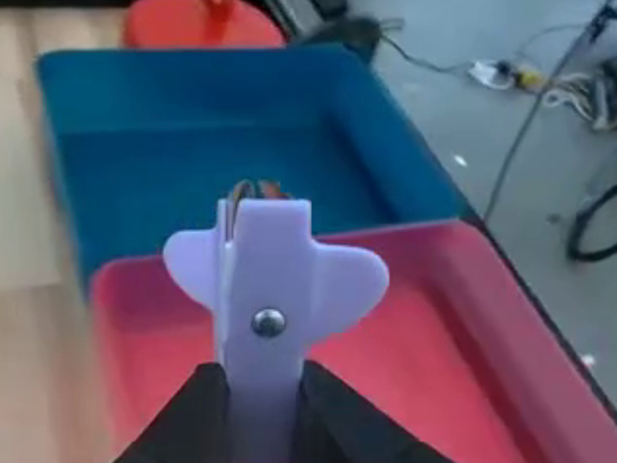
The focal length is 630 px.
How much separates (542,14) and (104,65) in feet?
9.37

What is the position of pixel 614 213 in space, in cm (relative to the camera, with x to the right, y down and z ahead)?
(87.4, -4.7, 202.9)

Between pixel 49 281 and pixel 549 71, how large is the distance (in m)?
2.57

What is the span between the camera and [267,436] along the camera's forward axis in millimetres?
99

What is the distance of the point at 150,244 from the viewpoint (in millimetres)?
420

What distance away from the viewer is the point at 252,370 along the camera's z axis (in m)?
0.10

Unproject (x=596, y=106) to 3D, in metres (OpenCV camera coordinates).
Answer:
(1.005, -0.439, 2.500)

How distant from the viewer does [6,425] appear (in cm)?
30.7

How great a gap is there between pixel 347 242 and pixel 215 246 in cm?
28.2

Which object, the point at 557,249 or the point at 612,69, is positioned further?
the point at 612,69

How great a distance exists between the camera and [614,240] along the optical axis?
6.477ft

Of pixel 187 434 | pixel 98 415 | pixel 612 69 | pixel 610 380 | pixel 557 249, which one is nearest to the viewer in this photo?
pixel 187 434

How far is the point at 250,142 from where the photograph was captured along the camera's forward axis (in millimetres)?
518

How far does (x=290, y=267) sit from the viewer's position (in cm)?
9.7

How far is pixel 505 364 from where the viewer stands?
41.8 centimetres

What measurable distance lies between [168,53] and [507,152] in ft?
6.14

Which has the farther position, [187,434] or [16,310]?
[16,310]

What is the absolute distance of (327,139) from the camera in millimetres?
549

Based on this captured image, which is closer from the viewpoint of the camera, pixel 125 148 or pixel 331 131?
pixel 125 148

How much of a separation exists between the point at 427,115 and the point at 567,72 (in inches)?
31.07

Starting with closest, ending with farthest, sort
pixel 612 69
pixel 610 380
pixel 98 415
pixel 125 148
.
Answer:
pixel 98 415 < pixel 125 148 < pixel 610 380 < pixel 612 69

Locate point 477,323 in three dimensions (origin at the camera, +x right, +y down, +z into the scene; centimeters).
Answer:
(10.8, 6.1, 43.4)

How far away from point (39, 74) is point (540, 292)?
5.309 ft
